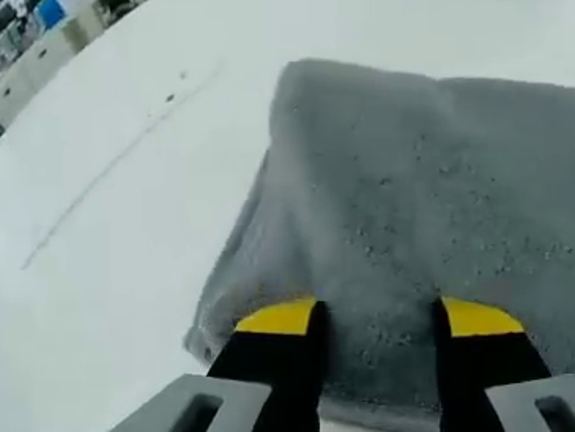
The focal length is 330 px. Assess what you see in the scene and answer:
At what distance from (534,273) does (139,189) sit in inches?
9.41

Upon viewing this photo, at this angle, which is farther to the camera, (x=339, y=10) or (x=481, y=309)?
(x=339, y=10)

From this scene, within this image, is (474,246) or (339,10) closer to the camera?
(474,246)

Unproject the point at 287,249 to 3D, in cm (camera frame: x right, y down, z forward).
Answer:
(0.0, 1.4, 14.0)

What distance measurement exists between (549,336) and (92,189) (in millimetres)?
316

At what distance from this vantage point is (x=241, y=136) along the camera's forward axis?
215mm

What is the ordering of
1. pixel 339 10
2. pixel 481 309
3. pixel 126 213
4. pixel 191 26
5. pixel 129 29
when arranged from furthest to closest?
pixel 129 29, pixel 191 26, pixel 339 10, pixel 126 213, pixel 481 309

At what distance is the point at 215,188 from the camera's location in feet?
0.65

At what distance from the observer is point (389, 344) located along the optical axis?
0.10 m

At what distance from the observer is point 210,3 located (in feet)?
1.36

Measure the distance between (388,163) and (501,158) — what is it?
49 millimetres

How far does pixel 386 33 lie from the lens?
8.86 inches

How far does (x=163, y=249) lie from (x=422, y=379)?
0.502ft

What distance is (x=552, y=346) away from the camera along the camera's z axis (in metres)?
0.08

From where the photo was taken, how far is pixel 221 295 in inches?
5.56

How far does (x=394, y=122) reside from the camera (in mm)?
137

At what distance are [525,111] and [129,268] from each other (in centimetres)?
23.8

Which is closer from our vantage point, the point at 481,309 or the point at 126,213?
the point at 481,309

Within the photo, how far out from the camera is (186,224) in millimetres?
192

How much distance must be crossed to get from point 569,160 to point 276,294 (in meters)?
0.14

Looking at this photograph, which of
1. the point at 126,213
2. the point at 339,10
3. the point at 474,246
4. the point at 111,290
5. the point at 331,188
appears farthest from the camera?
the point at 339,10

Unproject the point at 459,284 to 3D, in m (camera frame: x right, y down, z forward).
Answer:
(0.058, 0.026, 0.103)

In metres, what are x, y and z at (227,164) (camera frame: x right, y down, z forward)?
(-0.038, -0.031, 0.205)
